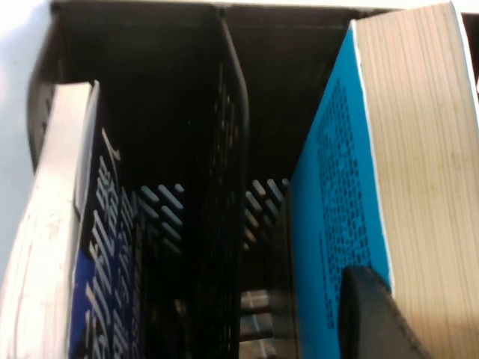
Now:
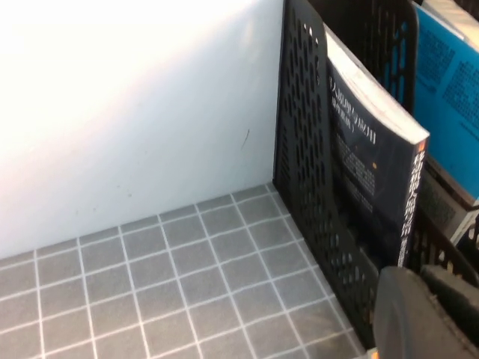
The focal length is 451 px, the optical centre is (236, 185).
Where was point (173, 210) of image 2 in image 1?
out of view
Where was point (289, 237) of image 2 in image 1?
out of view
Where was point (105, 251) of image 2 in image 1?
out of view
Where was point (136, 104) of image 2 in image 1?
out of view
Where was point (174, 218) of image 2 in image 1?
out of view
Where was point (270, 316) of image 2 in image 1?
out of view
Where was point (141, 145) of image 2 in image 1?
out of view
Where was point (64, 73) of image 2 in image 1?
out of view
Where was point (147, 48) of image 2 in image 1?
out of view
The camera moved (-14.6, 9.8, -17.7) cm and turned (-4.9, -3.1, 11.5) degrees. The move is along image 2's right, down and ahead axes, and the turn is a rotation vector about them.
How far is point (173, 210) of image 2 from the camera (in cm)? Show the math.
Same point in image 1: out of view, so can't triangulate
Depth by eye: about 61.3 cm
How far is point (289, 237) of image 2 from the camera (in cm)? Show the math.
Same point in image 1: out of view, so can't triangulate
Depth by eye: about 57.8 cm
